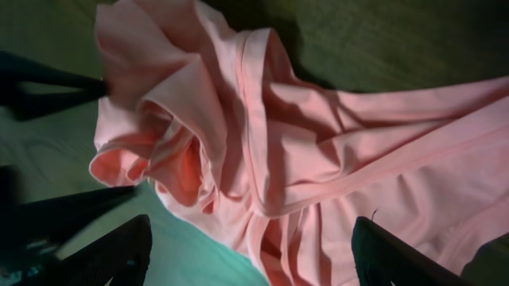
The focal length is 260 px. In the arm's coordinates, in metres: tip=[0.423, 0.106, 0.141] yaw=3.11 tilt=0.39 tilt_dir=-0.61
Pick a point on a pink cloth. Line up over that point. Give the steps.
Pink cloth: pixel (274, 156)
Spot straight below the gripper: (302, 153)
Error right in the image ~ -0.022 m
Error up in the image ~ -0.003 m
Image right, in the arm's axes = (cos(yaw), sin(yaw)) = (cos(3.11), sin(3.11)) = (-1.000, 0.032)
Image up, in the arm's axes = (-sin(yaw), cos(yaw)) = (-0.032, -1.000)
Move = error right * image right + error up * image up = -0.022 * (-1.000, 0.032) + (-0.003) * (-0.032, -1.000) = (0.022, 0.002) m
New position = tip + move = (0.423, 0.106) + (0.022, 0.002) = (0.445, 0.108) m
Length of the move = sqrt(0.022**2 + 0.002**2) = 0.022 m
Already lined up (within 0.02 m)? 0.022 >= 0.02, so no
